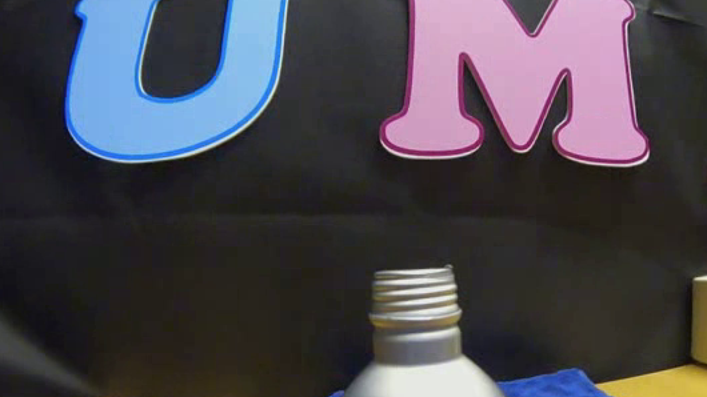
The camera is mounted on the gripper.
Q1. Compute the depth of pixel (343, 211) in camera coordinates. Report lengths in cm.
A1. about 49.2 cm

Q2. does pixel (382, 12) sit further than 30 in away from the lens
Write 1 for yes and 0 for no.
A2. 0

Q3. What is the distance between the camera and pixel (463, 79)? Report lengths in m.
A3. about 0.495 m

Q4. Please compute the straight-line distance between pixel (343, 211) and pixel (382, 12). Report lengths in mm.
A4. about 290 mm

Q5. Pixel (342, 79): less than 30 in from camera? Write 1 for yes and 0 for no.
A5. 1

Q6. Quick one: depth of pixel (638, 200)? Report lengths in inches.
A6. about 19.5 in

